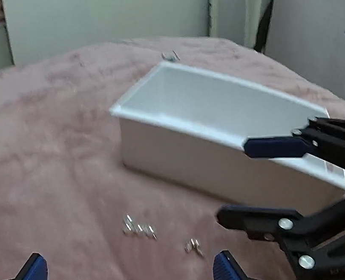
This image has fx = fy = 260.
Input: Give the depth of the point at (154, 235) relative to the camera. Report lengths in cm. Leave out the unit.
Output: 27.2
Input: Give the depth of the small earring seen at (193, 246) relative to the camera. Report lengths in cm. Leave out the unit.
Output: 27.1
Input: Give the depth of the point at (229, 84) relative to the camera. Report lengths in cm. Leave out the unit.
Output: 41.2
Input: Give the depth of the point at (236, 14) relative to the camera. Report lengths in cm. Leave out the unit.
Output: 172.0
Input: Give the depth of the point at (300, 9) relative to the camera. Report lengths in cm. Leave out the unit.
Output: 156.4
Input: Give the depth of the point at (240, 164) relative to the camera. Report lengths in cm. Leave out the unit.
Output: 29.2
